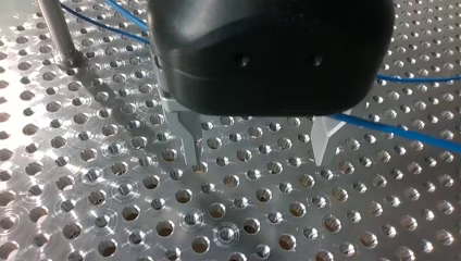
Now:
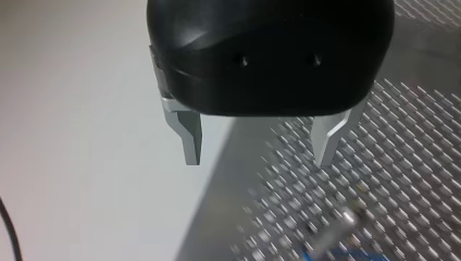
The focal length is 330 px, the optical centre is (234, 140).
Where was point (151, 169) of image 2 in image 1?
out of view
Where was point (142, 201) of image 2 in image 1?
out of view
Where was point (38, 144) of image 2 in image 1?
out of view
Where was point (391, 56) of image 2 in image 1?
out of view
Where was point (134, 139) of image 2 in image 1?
out of view
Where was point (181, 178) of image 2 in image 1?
out of view
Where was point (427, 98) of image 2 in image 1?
out of view
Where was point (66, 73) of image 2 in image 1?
out of view
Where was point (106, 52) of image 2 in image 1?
out of view
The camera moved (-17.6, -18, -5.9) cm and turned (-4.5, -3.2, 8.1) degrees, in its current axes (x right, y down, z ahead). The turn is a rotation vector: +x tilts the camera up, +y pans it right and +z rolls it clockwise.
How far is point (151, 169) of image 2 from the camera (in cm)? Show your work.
In image 1: out of view, so can't triangulate
Estimated depth ~ 35.2 cm
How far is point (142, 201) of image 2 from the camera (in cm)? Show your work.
In image 1: out of view, so can't triangulate
Estimated depth ~ 33.3 cm
